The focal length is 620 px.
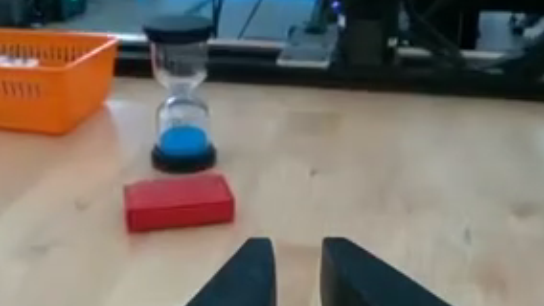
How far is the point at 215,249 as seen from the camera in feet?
1.082

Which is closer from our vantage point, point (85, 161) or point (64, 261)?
point (64, 261)

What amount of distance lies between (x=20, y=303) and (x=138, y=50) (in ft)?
1.324

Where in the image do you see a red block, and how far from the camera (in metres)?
(179, 199), 0.350 metres

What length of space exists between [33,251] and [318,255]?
15.1cm

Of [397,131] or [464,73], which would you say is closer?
[397,131]

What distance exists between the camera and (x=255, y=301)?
0.259ft

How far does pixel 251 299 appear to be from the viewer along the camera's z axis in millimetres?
80

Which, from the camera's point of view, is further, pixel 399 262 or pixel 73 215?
pixel 73 215

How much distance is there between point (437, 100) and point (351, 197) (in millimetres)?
217

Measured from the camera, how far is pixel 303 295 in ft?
0.972

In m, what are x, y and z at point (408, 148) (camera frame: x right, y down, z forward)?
(0.100, -0.004, 0.464)

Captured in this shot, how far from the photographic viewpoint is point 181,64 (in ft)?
1.284

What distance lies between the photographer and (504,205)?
38.5cm

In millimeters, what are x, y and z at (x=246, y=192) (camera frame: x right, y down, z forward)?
(-17, 25, 392)

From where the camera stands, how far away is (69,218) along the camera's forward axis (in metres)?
0.356

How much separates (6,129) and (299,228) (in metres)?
0.264

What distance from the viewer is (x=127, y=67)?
2.053ft
